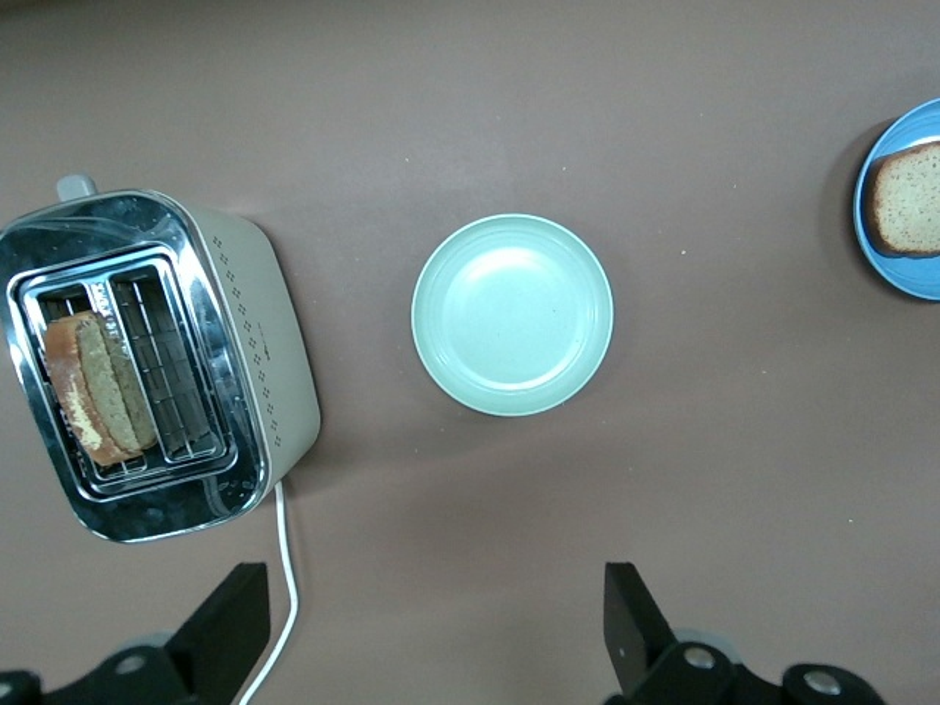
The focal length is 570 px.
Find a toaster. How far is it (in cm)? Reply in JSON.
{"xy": [184, 285], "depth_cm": 39.3}
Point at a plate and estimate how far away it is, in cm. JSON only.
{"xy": [514, 301], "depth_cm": 57.5}
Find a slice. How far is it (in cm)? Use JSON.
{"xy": [96, 385], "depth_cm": 36.5}
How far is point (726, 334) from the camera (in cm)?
59.3
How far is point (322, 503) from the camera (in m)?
0.605
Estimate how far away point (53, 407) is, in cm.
39.9
